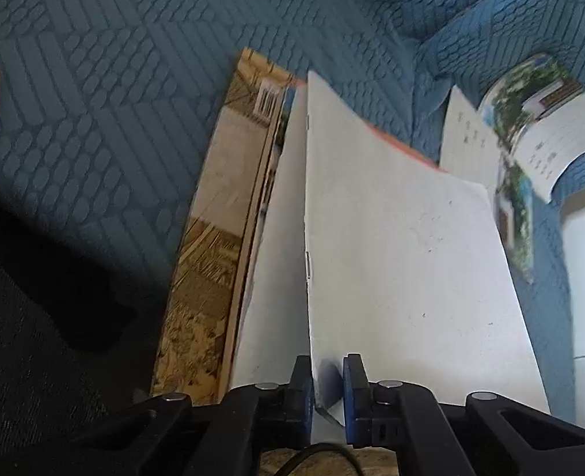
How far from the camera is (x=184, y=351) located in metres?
0.208

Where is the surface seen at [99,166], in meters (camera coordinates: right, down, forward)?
(-0.104, -0.039, 0.215)

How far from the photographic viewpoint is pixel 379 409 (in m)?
0.101

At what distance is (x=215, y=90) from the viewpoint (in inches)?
10.80

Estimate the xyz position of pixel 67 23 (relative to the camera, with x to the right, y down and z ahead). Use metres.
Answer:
(-0.143, -0.136, 0.223)

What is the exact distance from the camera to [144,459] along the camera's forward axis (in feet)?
0.219

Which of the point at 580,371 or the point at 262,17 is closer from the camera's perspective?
the point at 262,17

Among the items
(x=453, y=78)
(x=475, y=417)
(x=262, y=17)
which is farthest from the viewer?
(x=453, y=78)

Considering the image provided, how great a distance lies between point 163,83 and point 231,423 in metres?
0.228

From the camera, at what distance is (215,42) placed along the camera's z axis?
0.287m

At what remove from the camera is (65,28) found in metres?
0.221

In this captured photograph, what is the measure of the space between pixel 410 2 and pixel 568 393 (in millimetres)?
526

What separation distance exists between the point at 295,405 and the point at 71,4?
0.272m

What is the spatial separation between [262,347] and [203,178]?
106 millimetres

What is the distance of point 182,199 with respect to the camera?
0.783ft

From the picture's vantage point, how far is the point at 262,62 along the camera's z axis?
0.960ft

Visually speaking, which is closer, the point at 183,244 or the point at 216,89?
the point at 183,244
